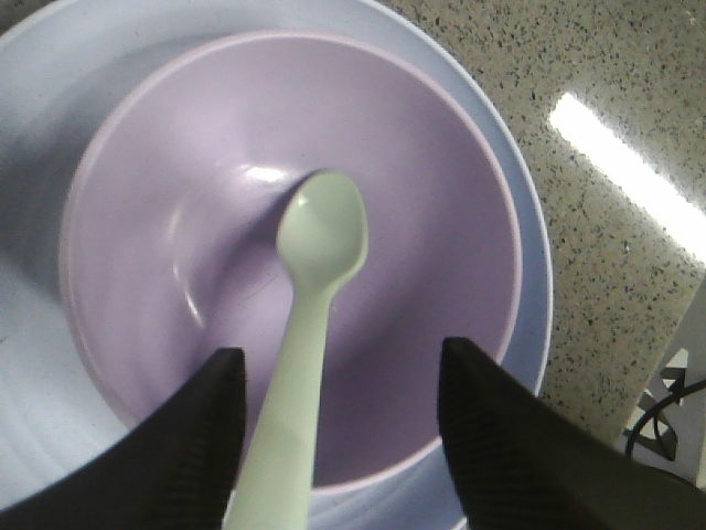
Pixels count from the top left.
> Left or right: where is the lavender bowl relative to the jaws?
left
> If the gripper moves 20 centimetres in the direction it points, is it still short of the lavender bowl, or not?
no
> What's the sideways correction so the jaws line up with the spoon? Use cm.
0.6 left
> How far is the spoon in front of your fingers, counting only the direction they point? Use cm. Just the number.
8.9
